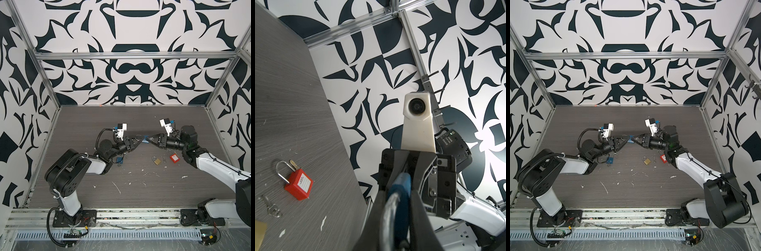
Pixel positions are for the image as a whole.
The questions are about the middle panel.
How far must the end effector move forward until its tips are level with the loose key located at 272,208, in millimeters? Roughly 89 millimeters.
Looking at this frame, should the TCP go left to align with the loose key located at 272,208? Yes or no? yes
